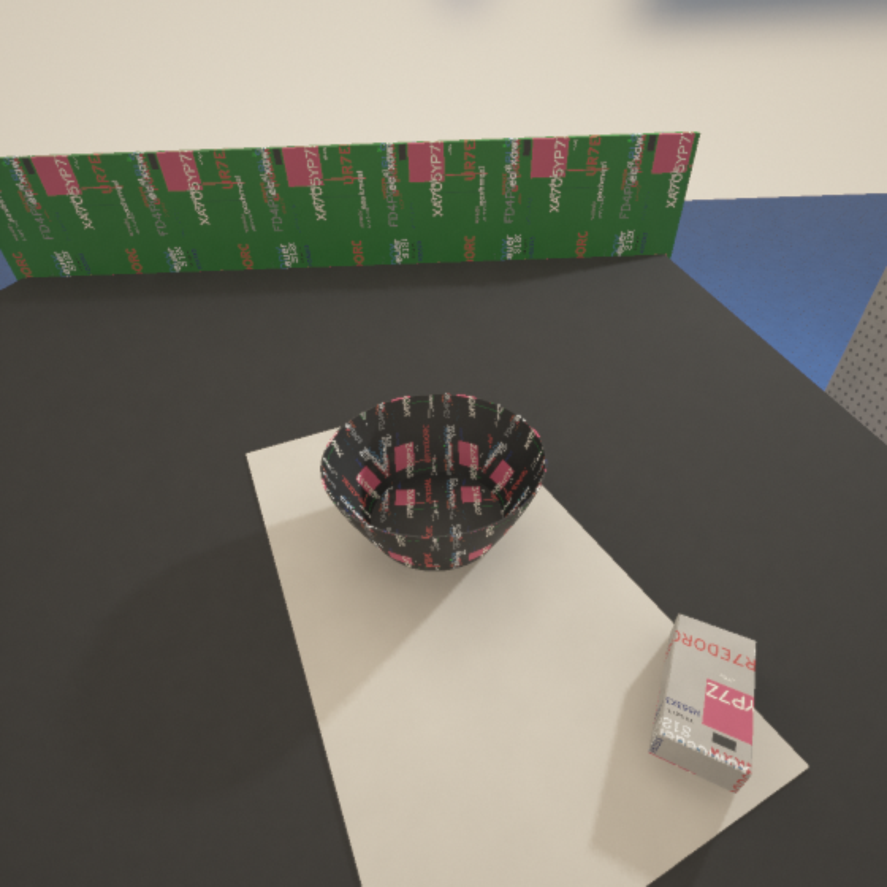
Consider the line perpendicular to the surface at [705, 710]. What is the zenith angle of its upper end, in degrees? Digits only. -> 0
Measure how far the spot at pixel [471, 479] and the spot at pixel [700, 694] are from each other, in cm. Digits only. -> 21
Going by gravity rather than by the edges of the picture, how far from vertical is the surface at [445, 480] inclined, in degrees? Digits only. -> 89
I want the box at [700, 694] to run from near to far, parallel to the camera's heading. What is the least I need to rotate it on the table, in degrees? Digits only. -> 28
